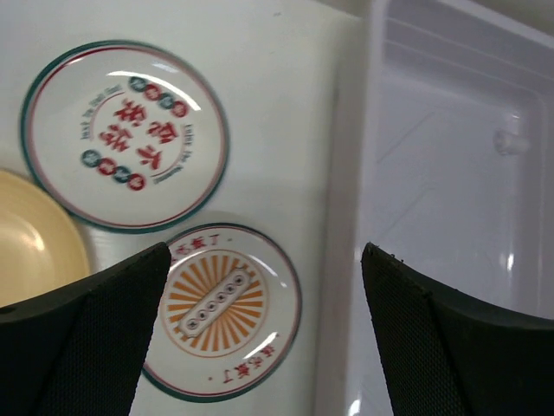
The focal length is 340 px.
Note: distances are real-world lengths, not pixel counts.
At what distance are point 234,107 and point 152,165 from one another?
10.7 cm

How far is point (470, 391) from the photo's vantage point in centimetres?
6.7

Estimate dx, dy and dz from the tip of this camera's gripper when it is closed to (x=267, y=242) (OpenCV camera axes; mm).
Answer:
(-4, 17, 215)

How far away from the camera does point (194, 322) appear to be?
344mm

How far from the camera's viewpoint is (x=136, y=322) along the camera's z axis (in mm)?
115

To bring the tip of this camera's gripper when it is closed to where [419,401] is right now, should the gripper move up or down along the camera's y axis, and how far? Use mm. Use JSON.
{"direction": "down", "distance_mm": 33}

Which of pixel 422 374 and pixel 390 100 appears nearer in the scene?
pixel 422 374

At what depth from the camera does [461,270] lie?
48.1cm

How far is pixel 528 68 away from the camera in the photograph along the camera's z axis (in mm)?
440

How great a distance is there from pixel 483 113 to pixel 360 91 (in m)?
0.305

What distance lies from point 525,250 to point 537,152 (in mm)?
148

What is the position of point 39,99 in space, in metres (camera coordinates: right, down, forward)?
(-0.208, -0.098, 0.294)

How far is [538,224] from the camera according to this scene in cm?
49.8

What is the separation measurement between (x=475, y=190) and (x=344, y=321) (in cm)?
33.0

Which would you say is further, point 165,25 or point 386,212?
point 386,212

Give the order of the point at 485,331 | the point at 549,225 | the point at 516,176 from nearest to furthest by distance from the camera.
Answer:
the point at 485,331, the point at 549,225, the point at 516,176

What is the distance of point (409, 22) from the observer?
366mm

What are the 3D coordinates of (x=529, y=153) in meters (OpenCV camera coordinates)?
(0.389, -0.088, 0.518)

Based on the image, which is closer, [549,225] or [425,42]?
[425,42]

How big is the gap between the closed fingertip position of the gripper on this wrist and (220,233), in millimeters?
206

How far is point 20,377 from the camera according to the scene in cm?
6.4

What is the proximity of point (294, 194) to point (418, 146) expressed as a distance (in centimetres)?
19.5

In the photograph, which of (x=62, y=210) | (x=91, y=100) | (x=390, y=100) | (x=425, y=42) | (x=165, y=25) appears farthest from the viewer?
(x=390, y=100)

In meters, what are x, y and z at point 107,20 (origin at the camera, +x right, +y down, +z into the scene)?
(-0.162, -0.183, 0.322)

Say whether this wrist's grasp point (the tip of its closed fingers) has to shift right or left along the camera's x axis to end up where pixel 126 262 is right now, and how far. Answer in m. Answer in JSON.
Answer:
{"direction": "left", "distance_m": 0.047}

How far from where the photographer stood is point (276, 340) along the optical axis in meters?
0.370
